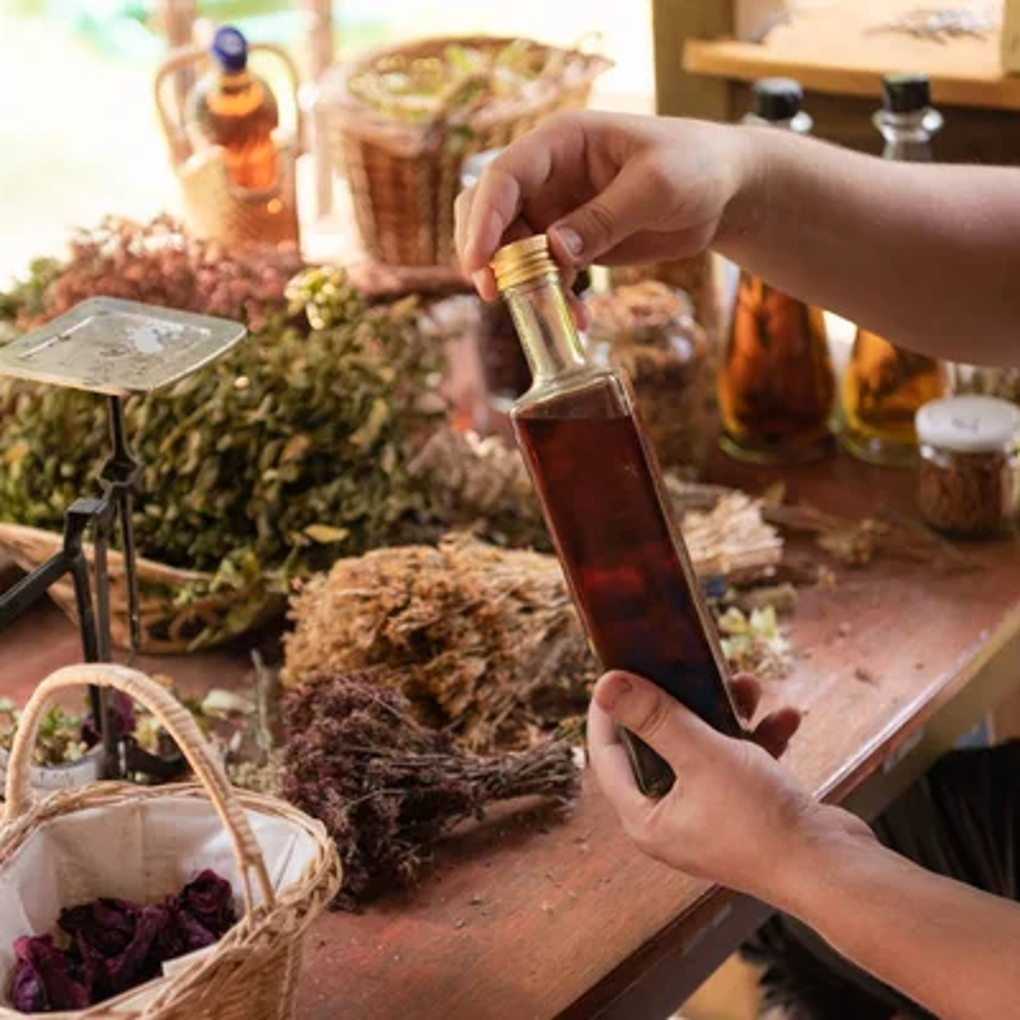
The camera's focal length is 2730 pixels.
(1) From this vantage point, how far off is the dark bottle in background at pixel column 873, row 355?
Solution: Somewhere near 1.81 m.
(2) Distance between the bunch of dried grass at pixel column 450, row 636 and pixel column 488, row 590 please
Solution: Close to 0.04 m.
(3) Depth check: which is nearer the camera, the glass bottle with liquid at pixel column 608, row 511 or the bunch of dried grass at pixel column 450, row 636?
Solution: The glass bottle with liquid, it seems.
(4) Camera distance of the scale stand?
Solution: Close to 1.38 m.
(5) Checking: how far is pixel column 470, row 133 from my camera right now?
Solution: I'd estimate 2.05 m.
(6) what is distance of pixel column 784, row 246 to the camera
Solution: The depth is 1.57 m.
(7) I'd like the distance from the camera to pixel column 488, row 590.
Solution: 1.54 m or so.
